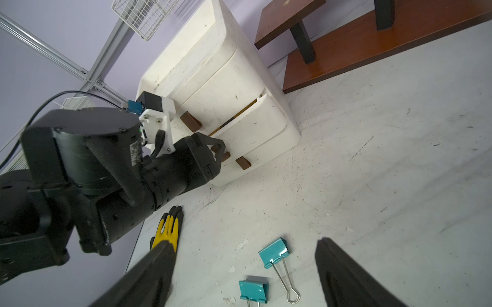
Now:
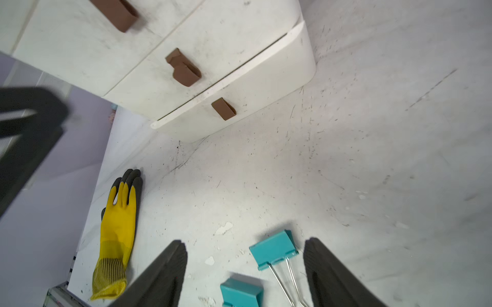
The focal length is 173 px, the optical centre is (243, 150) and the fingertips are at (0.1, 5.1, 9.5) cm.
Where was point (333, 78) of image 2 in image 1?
[310, 141]
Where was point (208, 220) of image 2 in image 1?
[231, 239]
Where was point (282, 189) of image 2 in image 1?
[280, 213]
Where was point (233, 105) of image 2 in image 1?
[249, 160]
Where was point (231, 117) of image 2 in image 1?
[248, 168]
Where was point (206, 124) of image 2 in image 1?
[231, 173]
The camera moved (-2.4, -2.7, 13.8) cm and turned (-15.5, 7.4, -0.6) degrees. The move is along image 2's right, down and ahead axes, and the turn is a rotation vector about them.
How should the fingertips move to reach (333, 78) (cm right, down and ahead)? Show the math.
Match in image 1: (310, 141)
Lens distortion: small
Corrected for the turn = (310, 141) rotated by (15.5, -7.4, 0.6) degrees = (288, 94)
Parallax in x = 288 - 333 = -45 px
Pixels from centre = 288 - 243 = 45 px
Depth = (focal length * move right - pixels from centre * move ahead) / parallax = (173 * (-2.4) - 45 * 13.8) / (-45) = (-415.2 - 621) / (-45) = -1036.2 / (-45) = 23.0 cm
Right of the camera: about 12.0 cm
Down from the camera: about -9.0 cm
Offset = (right, down, depth) - fingertips = (12.0, -9.0, 23.0) - (0.1, 5.1, 9.5) = (11.9, -14.1, 13.5) cm
Is that point where the fingertips would close? no
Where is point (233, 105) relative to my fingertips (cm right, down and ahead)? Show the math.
Match in image 1: (249, 160)
Lens distortion: small
Corrected for the turn = (249, 160) rotated by (15.5, -7.4, 0.6) degrees = (226, 112)
Parallax in x = 226 - 233 = -7 px, too small to triangulate
Estimated depth: about 26.7 cm
Right of the camera: about -1.5 cm
Down from the camera: about -6.5 cm
Offset = (right, down, depth) - fingertips = (-1.5, -6.5, 26.7) - (0.1, 5.1, 9.5) = (-1.6, -11.6, 17.2) cm
Is that point where the fingertips would close? no
